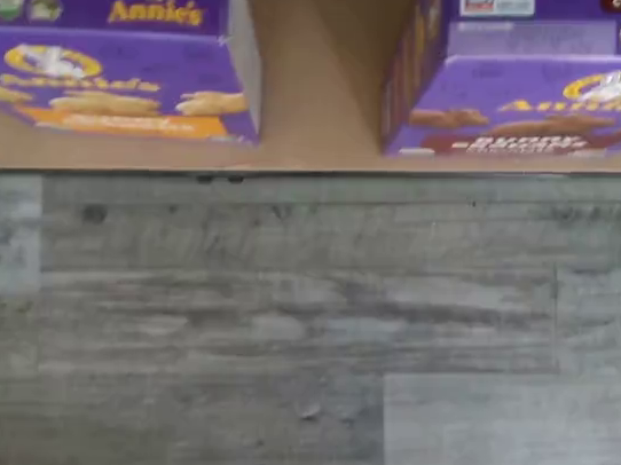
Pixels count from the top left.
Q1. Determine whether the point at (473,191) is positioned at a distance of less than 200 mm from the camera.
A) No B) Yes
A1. A

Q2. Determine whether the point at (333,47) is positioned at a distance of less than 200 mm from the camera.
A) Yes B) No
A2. B

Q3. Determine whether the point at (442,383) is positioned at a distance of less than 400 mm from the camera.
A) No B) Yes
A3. A

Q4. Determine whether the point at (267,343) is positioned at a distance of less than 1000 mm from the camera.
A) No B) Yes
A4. B

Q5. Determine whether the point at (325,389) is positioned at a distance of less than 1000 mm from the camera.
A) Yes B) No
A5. A

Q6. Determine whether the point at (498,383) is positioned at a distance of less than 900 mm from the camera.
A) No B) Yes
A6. B

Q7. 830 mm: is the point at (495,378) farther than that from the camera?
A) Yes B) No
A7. B

